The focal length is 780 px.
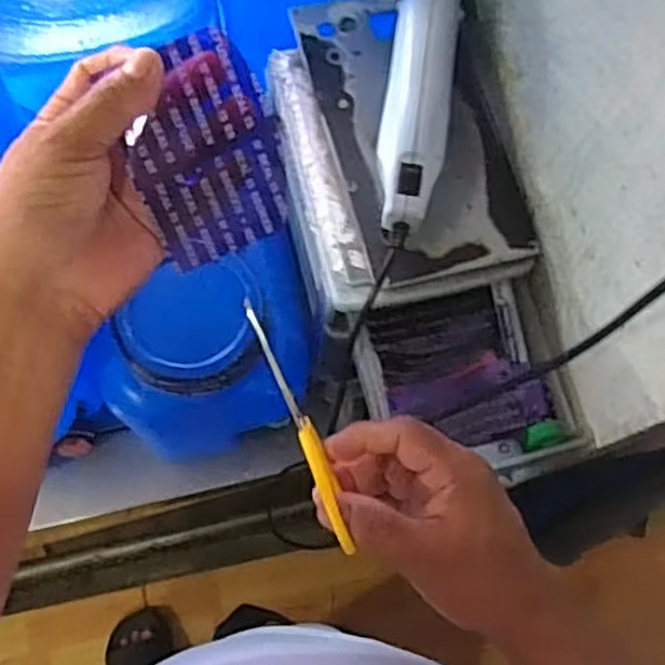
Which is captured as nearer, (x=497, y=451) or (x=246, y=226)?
(x=246, y=226)

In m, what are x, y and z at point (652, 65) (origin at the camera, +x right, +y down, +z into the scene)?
(0.158, -0.130, 0.401)

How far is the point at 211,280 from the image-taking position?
53.9cm

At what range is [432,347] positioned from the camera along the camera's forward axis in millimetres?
595

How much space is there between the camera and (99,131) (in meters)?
0.32

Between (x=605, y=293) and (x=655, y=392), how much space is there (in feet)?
0.23

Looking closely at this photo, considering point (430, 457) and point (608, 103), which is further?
point (608, 103)

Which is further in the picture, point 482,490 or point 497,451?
point 497,451

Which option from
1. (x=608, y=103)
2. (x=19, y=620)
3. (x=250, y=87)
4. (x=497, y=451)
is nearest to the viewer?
(x=250, y=87)

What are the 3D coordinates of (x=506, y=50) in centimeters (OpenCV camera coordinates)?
(11.9, -19.1, 55.4)

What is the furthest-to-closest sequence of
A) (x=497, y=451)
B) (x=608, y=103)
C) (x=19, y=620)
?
(x=19, y=620)
(x=497, y=451)
(x=608, y=103)

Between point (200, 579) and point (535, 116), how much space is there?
1056 mm

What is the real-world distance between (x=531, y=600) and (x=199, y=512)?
44.70 inches

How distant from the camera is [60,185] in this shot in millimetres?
318

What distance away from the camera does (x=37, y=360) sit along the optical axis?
1.058ft

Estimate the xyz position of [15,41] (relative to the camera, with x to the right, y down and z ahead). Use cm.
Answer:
(-27.5, -24.9, 69.1)

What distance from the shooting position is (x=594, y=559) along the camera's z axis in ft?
4.99

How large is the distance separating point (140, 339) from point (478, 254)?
24.4cm

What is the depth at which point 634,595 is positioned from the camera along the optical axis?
59.02 inches

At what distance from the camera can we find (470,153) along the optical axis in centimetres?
58.8

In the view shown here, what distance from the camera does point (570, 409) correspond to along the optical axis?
55.7cm

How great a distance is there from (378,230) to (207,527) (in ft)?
3.24

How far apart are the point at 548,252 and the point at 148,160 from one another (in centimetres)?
30.4
